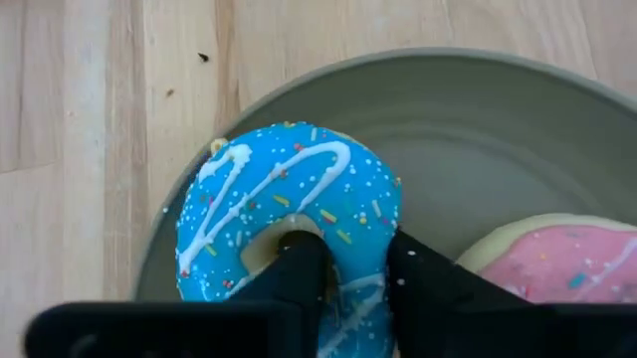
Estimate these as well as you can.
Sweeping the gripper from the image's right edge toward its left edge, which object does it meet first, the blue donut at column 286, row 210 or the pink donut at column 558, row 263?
The pink donut
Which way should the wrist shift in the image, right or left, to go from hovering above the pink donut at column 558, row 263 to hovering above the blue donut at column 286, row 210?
Left
